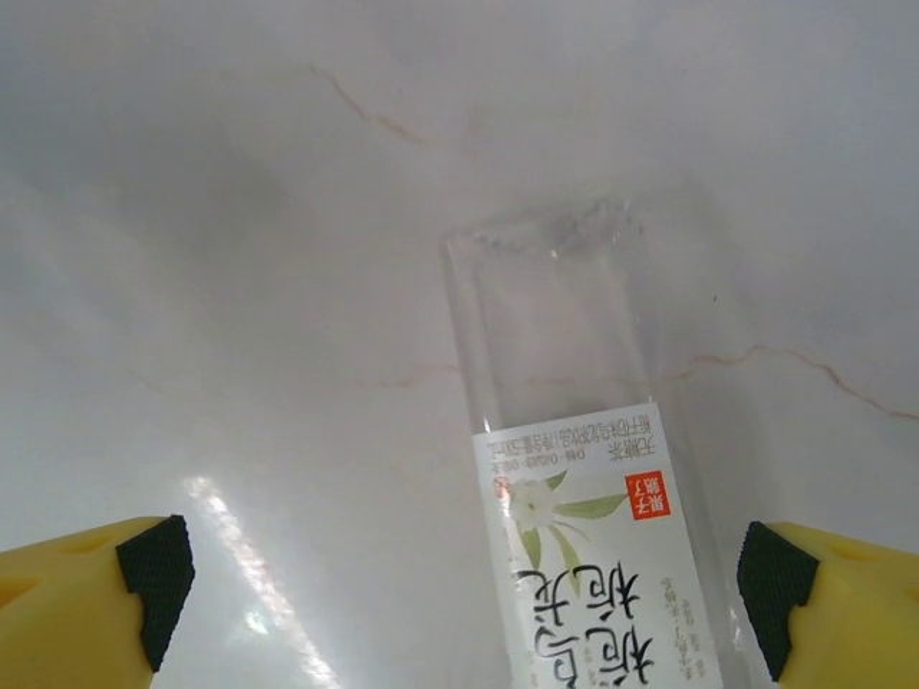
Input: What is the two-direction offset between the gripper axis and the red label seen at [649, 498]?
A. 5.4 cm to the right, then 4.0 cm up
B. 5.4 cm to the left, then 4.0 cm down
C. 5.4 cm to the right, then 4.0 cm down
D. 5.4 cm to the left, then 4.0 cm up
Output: C
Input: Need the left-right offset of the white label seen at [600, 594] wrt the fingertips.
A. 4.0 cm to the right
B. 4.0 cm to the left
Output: A
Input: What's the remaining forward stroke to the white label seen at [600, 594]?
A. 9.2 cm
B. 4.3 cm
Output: B
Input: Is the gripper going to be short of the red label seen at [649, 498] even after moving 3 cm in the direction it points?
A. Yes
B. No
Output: A
